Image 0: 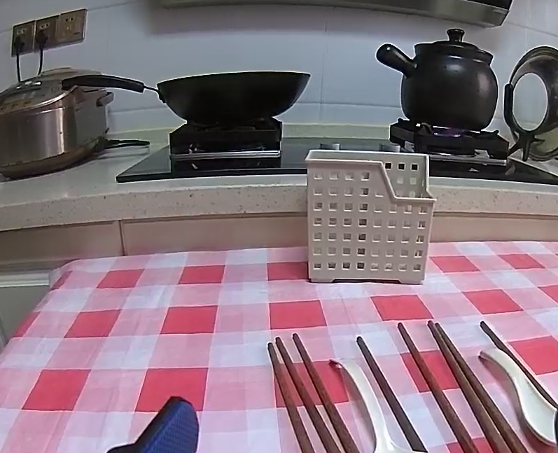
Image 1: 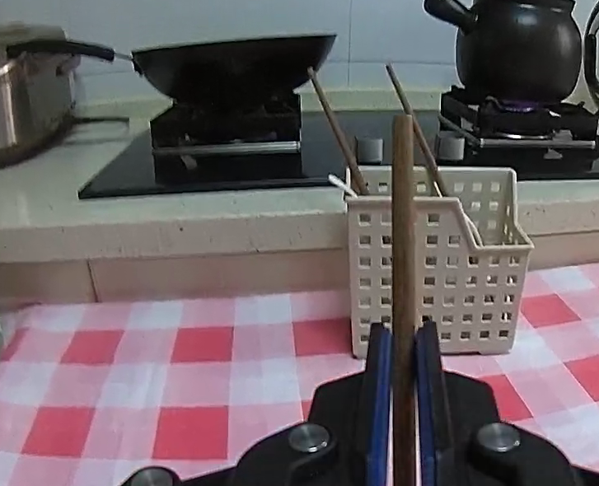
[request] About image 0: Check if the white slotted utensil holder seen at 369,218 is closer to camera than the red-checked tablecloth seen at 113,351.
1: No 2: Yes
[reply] 1: No
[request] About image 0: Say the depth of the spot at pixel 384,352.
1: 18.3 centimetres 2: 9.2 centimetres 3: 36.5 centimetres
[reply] 3: 36.5 centimetres
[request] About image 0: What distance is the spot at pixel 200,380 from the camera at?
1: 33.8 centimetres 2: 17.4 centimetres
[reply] 1: 33.8 centimetres
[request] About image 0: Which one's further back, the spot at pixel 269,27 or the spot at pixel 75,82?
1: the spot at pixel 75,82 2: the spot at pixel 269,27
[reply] 2: the spot at pixel 269,27
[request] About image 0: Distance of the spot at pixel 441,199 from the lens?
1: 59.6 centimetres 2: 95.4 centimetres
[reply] 1: 59.6 centimetres
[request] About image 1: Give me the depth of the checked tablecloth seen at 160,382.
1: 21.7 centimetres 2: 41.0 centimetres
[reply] 2: 41.0 centimetres
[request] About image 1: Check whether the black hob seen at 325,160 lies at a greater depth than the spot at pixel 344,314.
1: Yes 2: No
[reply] 1: Yes
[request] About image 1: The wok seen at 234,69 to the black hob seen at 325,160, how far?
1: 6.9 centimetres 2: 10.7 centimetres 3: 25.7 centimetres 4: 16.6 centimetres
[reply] 4: 16.6 centimetres
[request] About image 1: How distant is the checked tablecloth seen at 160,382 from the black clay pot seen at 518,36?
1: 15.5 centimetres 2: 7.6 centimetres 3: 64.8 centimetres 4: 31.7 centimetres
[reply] 3: 64.8 centimetres
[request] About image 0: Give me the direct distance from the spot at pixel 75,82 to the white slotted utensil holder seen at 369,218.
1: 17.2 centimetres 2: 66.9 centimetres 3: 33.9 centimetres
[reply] 2: 66.9 centimetres
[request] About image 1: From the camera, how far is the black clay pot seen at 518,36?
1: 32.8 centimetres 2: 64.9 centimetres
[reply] 2: 64.9 centimetres
